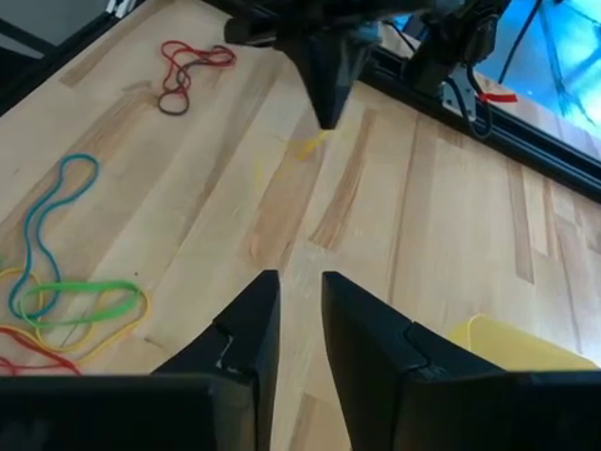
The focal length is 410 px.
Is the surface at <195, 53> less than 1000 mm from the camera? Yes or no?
Yes.
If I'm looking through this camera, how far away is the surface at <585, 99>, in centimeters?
306.4
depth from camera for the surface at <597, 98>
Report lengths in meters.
3.141
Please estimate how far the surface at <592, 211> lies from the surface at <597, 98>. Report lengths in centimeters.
325.3
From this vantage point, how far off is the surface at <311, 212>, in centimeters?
39.5
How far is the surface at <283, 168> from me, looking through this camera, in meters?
0.413
